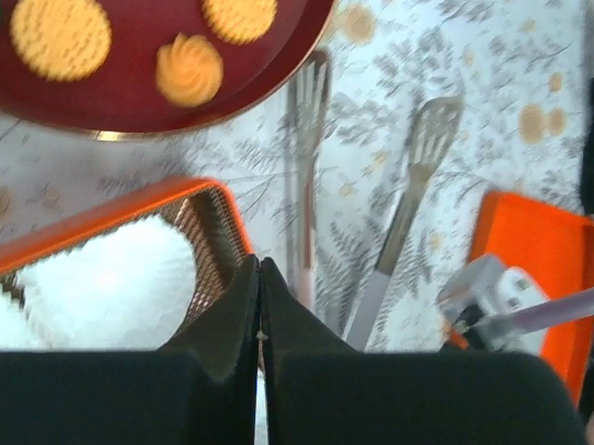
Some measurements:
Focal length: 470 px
If the orange tray located at (548, 241) were pushed to the right in the image, would it end up nearer the photo's centre?
=> no
Imagine wiping the image blank with a sideways stroke beginning at the right border. Does the swirl cookie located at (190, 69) vanish ahead of the centre point?
=> no
